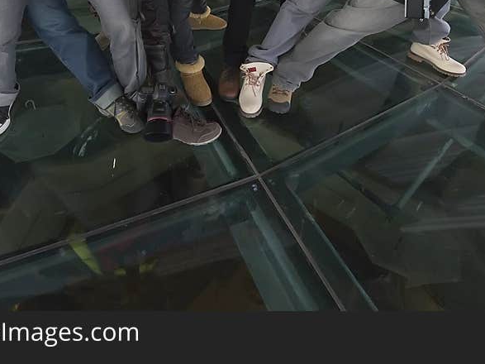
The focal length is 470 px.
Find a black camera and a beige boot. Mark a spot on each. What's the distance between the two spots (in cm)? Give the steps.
Black camera: at (159, 114), depth: about 154.7 cm
Beige boot: at (195, 83), depth: about 175.2 cm
Difference in the image plane: about 17.7 cm
Depth difference = 175.2 - 154.7 = 20.5 cm
Distance = sqrt(difference in the image plane^2 + depth difference^2) = sqrt(17.7^2 + 20.5^2) = 27.1 cm
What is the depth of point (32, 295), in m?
1.178
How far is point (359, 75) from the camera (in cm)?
197.2
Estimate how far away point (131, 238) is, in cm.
129.1
